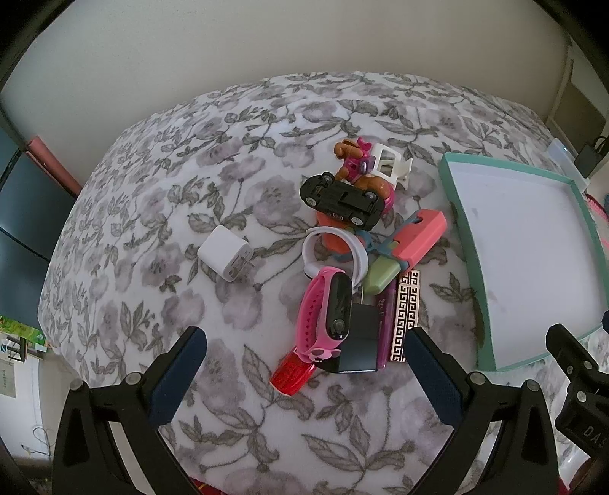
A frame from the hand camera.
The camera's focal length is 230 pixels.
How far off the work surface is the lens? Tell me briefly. The camera is at 203 millimeters.
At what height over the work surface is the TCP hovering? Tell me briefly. The drop is 71 millimeters.
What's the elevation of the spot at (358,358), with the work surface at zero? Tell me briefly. Its height is 34 millimeters.
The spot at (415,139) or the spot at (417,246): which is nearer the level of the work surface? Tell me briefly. The spot at (415,139) is lower.
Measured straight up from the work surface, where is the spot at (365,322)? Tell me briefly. It's 33 millimeters up.
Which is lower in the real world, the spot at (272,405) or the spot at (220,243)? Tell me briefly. The spot at (272,405) is lower.
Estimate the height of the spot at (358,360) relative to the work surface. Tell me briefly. It's 34 millimeters up.
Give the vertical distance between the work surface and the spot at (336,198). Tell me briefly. Its height is 43 millimeters.
